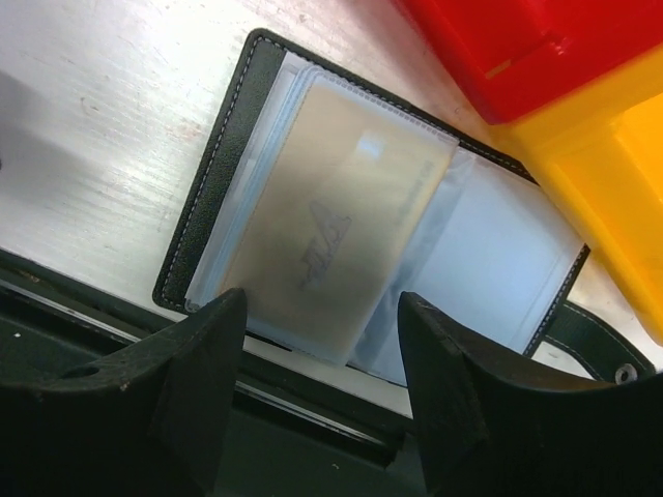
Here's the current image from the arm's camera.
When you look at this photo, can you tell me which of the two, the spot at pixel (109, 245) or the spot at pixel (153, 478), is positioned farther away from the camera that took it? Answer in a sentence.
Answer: My answer is the spot at pixel (109, 245).
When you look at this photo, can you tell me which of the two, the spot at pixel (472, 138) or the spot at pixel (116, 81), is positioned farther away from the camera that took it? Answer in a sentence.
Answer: My answer is the spot at pixel (472, 138).
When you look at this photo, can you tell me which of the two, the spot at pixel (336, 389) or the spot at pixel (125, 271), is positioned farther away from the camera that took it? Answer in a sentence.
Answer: My answer is the spot at pixel (336, 389).
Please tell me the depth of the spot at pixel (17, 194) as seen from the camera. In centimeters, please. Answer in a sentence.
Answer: The depth is 13.7 centimeters.
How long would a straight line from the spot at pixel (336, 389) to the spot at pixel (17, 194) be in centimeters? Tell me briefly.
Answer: Around 14.2 centimeters.
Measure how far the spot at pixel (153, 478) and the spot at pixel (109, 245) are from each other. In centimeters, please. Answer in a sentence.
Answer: The distance is about 9.7 centimeters.
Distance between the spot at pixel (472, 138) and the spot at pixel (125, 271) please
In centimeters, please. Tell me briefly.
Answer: Around 13.8 centimeters.
